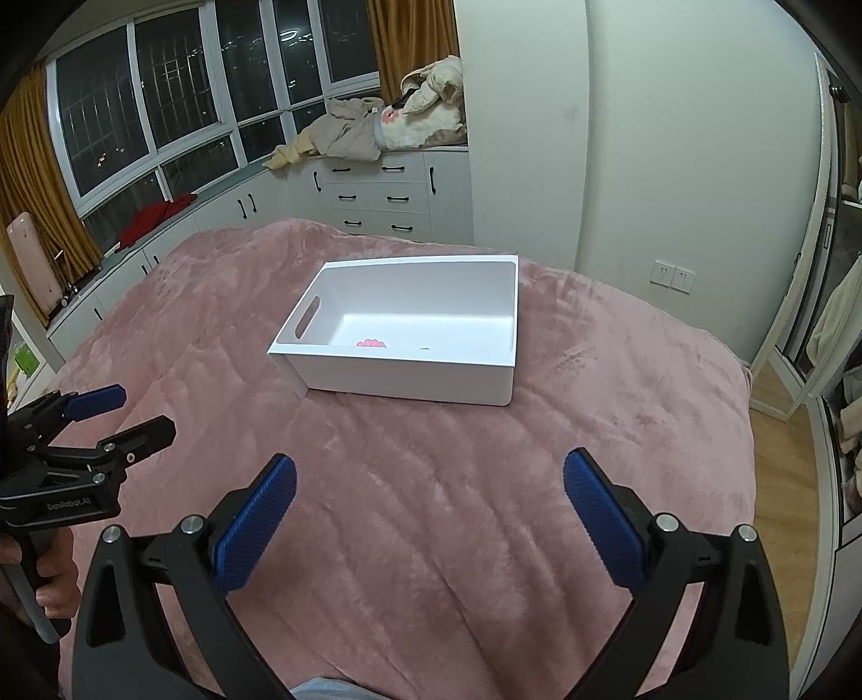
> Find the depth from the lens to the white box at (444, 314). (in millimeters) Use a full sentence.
The white box at (444, 314) is at a depth of 496 mm.
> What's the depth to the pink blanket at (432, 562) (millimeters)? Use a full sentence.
The z-distance from the camera to the pink blanket at (432, 562) is 274 mm.
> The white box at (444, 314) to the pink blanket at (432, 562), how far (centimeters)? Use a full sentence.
The straight-line distance between the white box at (444, 314) and the pink blanket at (432, 562) is 34.3 cm.
